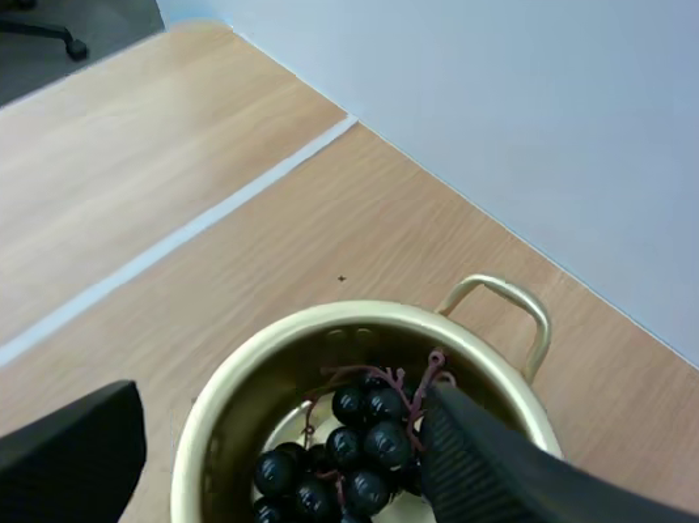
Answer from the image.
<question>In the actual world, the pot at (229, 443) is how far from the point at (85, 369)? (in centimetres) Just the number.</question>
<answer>12.7</answer>
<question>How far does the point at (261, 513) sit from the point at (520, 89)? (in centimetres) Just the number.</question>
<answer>25.6</answer>
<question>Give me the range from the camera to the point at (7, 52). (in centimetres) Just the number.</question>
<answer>155.3</answer>
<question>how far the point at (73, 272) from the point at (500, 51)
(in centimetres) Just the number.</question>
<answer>30.4</answer>
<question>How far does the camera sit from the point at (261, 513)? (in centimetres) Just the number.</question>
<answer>21.5</answer>
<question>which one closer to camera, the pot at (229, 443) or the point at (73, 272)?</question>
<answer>pot at (229, 443)</answer>
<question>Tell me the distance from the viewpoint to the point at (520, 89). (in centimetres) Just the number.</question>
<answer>28.8</answer>
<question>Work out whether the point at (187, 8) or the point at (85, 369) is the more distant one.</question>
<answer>point at (187, 8)</answer>
